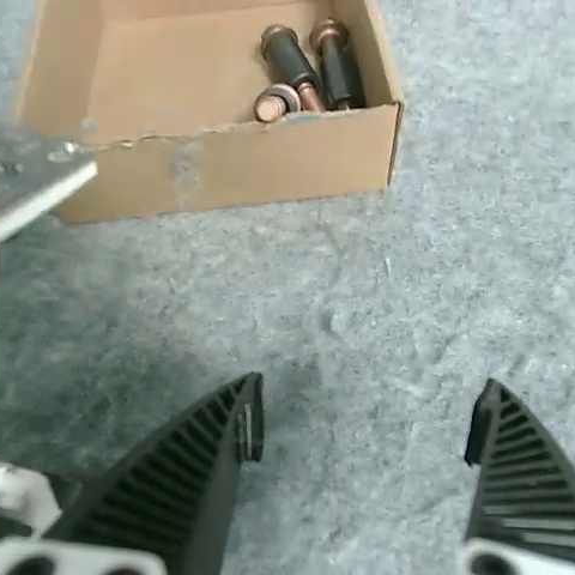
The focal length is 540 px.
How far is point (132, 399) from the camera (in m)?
0.200
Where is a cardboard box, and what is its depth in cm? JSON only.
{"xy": [155, 83], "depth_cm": 28.9}
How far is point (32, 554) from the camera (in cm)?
7.0
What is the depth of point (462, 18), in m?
0.310
